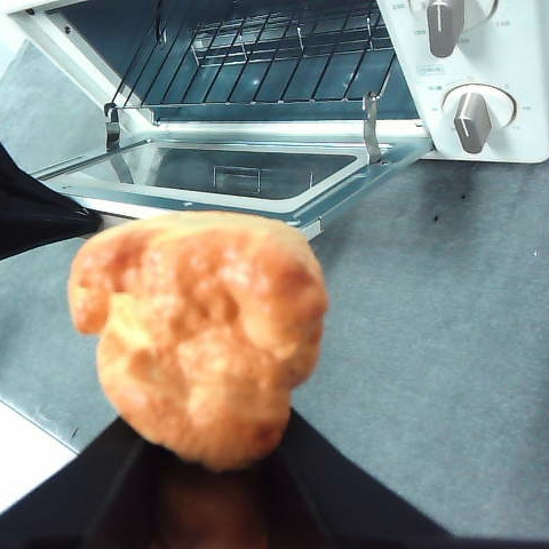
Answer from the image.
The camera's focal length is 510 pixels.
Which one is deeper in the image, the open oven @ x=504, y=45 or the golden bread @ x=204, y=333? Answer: the open oven
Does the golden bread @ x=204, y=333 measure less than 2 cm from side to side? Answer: no
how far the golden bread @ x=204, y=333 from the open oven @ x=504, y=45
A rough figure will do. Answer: approximately 24 cm
